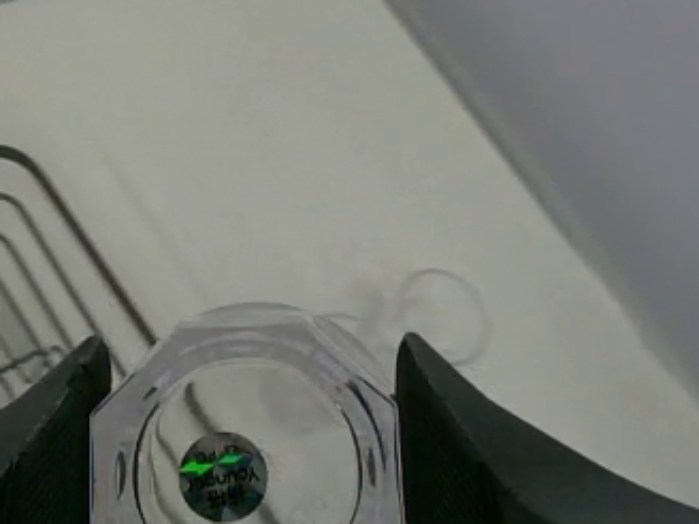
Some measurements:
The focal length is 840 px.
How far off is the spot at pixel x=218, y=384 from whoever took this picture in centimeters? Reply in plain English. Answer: That's 13.5 centimetres.
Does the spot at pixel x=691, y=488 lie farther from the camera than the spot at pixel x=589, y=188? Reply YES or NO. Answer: NO.
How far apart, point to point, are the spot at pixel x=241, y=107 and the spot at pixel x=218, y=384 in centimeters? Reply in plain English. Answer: That's roughly 49.9 centimetres.
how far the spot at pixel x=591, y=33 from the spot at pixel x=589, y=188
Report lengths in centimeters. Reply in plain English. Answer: I'd say 13.7 centimetres.
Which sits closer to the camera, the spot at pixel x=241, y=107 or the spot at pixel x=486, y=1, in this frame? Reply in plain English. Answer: The spot at pixel x=241, y=107 is in front.
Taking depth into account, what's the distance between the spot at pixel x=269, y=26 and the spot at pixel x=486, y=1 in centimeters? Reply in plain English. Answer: It's about 20.7 centimetres.
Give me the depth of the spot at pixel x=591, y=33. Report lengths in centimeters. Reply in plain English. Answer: The camera is 69.6 centimetres from the spot at pixel x=591, y=33.
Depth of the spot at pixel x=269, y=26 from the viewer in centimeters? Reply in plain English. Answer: Approximately 66.1 centimetres.
